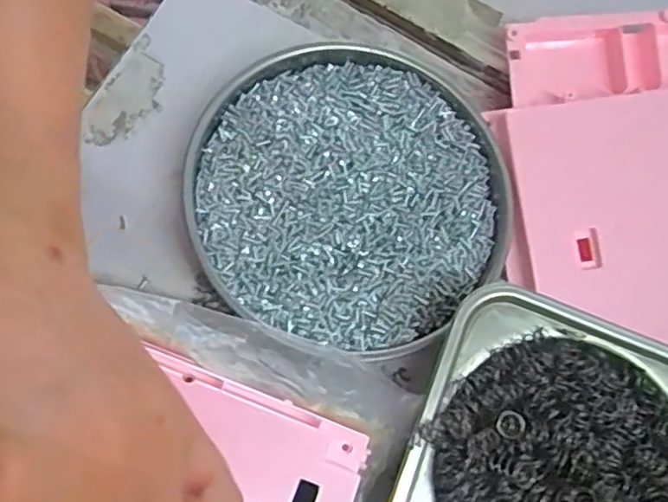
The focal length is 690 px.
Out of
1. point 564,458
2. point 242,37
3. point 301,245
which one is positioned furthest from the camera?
point 242,37

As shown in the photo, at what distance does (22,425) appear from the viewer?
150 mm

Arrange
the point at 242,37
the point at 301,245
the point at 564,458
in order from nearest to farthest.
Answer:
the point at 564,458 < the point at 301,245 < the point at 242,37

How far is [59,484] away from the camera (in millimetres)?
147

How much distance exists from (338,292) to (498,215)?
0.079 meters

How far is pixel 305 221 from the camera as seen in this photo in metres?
0.294

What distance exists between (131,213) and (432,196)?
0.129 m

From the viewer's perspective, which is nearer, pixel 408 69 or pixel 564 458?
pixel 564 458

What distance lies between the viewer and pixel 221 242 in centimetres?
28.0

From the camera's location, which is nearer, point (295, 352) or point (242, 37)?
point (295, 352)

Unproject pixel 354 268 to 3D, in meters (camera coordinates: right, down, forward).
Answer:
(0.009, 0.008, 0.295)

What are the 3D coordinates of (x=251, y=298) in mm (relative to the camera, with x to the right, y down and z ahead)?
(-33, 19, 278)

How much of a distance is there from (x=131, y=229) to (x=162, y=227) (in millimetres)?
13

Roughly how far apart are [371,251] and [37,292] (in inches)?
6.02

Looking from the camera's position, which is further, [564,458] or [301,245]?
[301,245]

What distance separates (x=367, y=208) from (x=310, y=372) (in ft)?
0.260

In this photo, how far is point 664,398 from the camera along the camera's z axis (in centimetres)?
25.8

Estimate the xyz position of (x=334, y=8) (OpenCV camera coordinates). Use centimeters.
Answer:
(0.0, -11.8, 33.7)

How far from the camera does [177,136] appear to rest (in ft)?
0.996

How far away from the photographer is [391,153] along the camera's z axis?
30.2cm

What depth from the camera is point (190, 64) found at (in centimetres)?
31.8

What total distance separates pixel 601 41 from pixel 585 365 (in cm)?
16.2

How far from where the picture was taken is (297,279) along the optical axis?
0.941 feet
